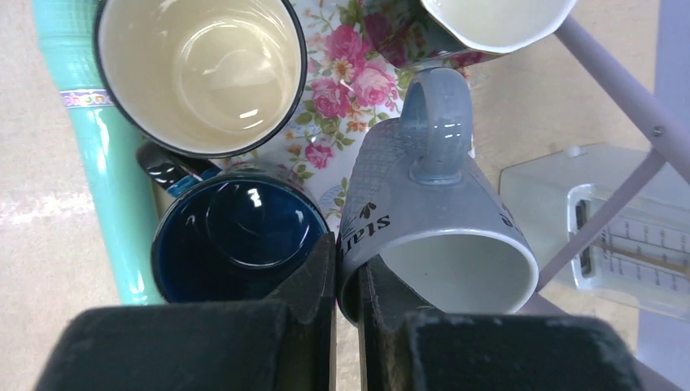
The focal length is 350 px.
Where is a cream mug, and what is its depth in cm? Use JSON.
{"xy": [202, 59], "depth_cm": 22.8}
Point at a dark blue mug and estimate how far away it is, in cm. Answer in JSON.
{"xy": [242, 226], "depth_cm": 25.5}
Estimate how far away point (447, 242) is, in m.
0.15
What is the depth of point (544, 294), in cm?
32.6
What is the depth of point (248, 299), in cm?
22.8
